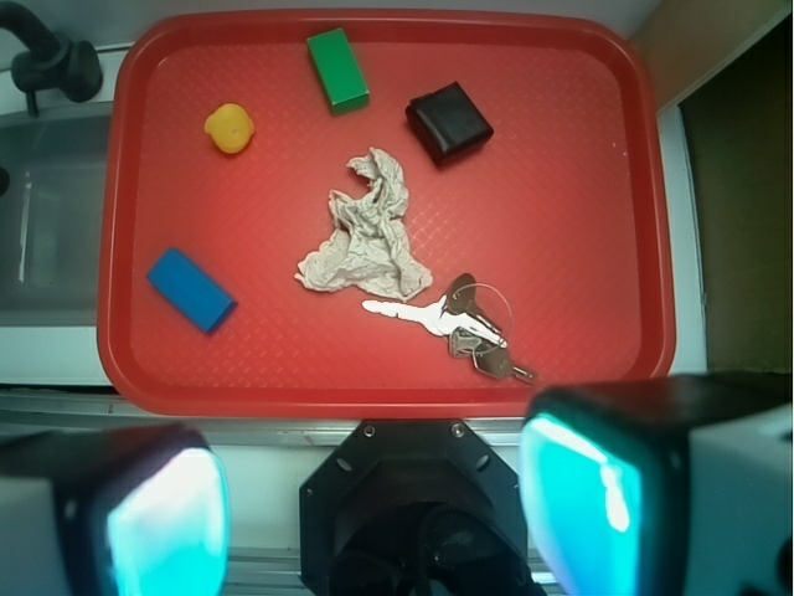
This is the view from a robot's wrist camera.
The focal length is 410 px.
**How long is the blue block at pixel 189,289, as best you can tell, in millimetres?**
around 61 millimetres

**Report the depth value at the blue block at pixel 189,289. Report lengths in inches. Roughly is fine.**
around 11 inches

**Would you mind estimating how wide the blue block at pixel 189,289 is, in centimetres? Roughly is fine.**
around 3 centimetres

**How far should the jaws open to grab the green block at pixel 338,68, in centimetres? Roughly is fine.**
around 3 centimetres

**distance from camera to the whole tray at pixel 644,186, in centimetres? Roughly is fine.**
around 29 centimetres

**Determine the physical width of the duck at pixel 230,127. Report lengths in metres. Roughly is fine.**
around 0.03 metres

